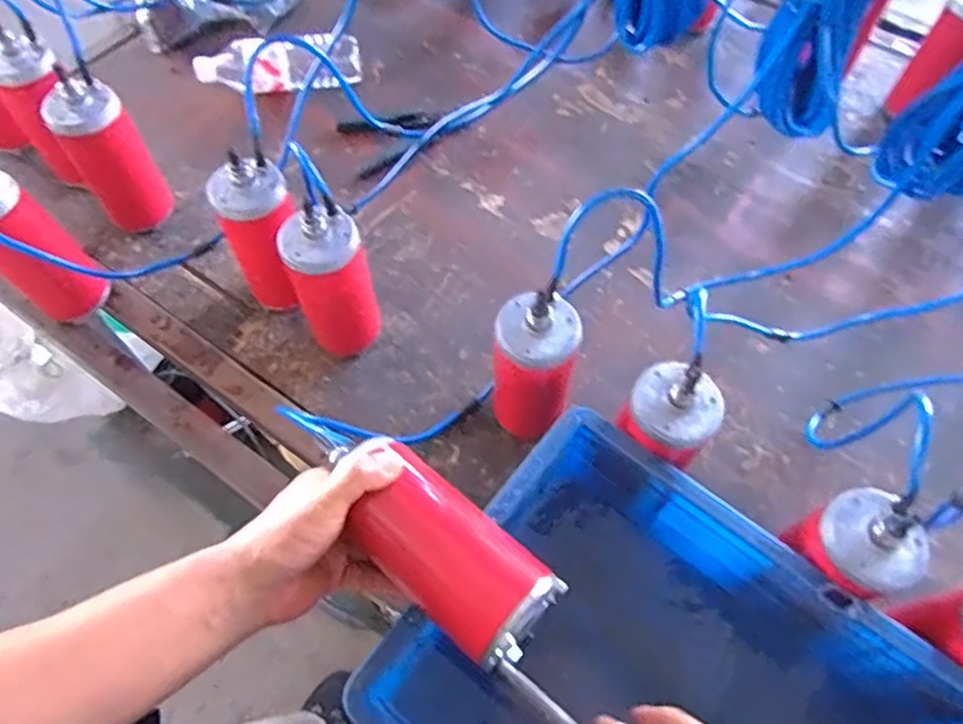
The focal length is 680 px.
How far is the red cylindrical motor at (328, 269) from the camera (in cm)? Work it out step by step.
Opposite edges: (304, 202), (363, 351)
Physical size ~ 16.6 cm
Size in pixels = sqrt((363 - 304)**2 + (351 - 202)**2) = 160 px
Depth = focal length * physical size / size in pixels = 680 * 16.6 / 160 = 70.6 cm
